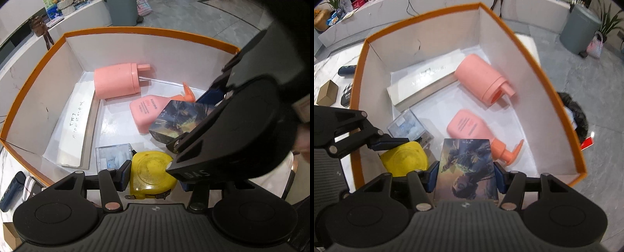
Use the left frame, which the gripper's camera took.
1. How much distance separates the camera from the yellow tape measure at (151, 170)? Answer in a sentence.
From the viewpoint of this photo, the yellow tape measure at (151, 170) is 12.7 centimeters away.
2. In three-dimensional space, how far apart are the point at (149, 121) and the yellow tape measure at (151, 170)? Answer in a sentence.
Measured in 3D, the distance from the point at (149, 121) to the yellow tape measure at (151, 170) is 7.9 centimeters.
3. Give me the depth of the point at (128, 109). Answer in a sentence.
From the lens, the point at (128, 109) is about 23.5 centimeters away.
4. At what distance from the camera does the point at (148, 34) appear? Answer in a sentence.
The camera's distance to the point at (148, 34) comes out to 16.7 centimeters.
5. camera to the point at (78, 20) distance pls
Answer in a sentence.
In camera coordinates, the point at (78, 20) has a depth of 77.5 centimeters.
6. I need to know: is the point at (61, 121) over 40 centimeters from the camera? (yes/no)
no
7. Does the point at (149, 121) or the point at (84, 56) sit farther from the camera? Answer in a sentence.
Comparing the point at (149, 121) with the point at (84, 56), the object at greater depth is the point at (84, 56).
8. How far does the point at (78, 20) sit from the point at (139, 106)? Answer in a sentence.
Going straight from the point at (139, 106) to the point at (78, 20) covers 118.1 centimeters.
